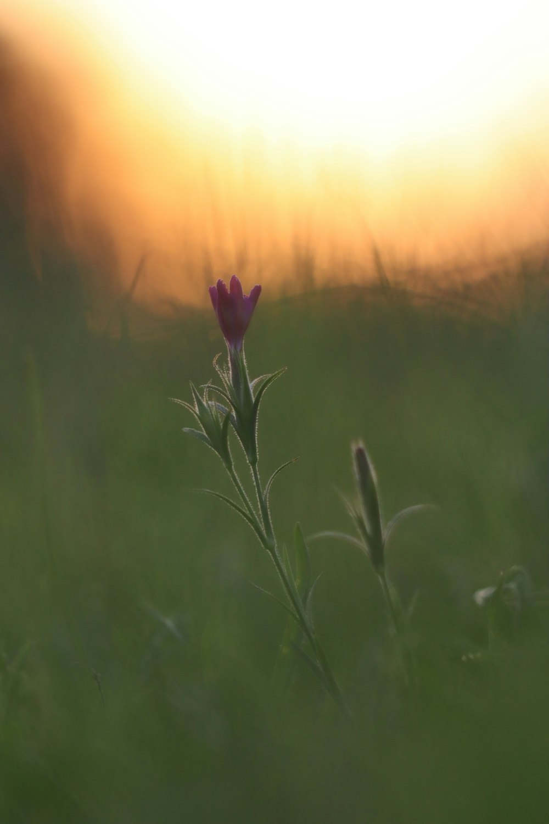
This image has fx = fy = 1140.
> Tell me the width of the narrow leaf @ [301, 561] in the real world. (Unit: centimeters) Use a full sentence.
Edge to edge, the narrow leaf @ [301, 561] spans 0.2 cm.
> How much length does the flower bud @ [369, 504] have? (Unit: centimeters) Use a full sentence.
A ruler laid along the flower bud @ [369, 504] would read about 2.0 cm.
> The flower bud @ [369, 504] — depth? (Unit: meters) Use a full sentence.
The flower bud @ [369, 504] has a depth from the camera of 0.177 m.
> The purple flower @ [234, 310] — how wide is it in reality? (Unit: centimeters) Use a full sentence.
The true width of the purple flower @ [234, 310] is 0.6 cm.
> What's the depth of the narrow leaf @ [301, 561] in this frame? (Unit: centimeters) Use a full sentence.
The narrow leaf @ [301, 561] appears at a camera distance of 18.0 cm.
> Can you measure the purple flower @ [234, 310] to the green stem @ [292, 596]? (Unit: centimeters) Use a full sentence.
The distance separating the purple flower @ [234, 310] and the green stem @ [292, 596] is roughly 4.7 cm.
